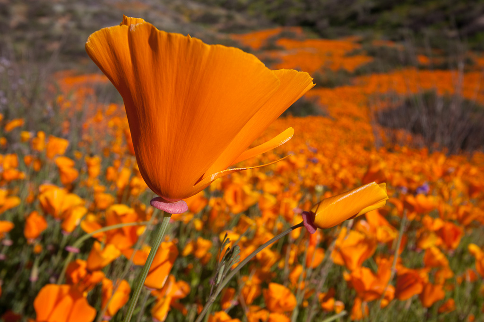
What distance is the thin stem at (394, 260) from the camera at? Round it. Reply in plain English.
The depth is 7 inches.
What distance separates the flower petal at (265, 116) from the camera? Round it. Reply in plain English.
I'd say 3 inches.
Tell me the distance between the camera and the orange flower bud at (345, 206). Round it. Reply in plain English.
3 inches.
